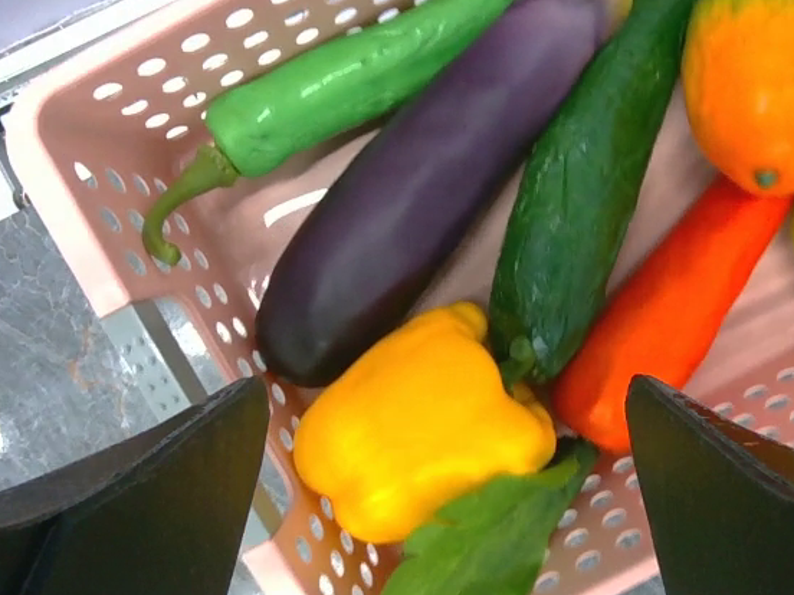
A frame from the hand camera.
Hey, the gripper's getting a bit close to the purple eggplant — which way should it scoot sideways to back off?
Right.
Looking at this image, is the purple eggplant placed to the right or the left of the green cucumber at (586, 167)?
Left.
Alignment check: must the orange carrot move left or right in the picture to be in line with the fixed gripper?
Left.
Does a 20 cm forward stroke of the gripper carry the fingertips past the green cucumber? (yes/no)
Yes.
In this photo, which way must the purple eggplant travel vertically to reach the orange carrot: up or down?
Down.
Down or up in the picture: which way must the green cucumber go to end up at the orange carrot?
Down.
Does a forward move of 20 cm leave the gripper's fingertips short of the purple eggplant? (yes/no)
No.
